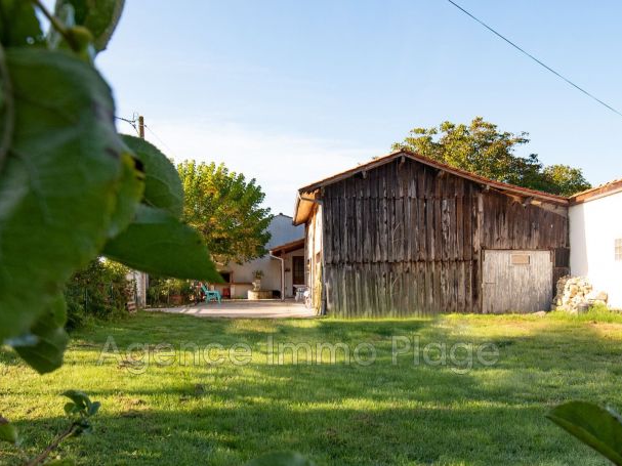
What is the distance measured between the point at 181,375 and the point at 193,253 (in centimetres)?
677

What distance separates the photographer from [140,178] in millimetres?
210

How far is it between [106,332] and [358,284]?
573cm

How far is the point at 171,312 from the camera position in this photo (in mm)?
15462

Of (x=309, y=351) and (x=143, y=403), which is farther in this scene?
(x=309, y=351)

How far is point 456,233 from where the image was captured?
45.5ft

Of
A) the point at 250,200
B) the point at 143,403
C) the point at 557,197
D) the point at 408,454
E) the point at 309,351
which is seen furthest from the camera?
the point at 250,200

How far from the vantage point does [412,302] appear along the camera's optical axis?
13.7 meters

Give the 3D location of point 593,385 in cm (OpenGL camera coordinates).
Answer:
(297, -160, -623)

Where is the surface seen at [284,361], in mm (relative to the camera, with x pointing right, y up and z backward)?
(-353, -1694, -7756)

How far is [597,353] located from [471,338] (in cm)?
197

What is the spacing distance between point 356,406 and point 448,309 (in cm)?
883

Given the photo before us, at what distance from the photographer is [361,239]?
538 inches

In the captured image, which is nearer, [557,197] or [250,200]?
[557,197]

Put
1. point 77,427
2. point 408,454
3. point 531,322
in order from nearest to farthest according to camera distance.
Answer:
1. point 77,427
2. point 408,454
3. point 531,322

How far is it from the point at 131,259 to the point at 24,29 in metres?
0.12

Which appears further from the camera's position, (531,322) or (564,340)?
(531,322)

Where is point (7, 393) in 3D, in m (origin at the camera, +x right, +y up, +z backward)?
(-2.94, -1.56, -5.62)

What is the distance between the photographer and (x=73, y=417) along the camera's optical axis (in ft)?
2.98

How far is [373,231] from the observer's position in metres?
13.7

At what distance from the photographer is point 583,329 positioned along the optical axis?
35.5 ft

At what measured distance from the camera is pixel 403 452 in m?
4.29

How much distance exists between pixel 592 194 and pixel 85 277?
11074mm
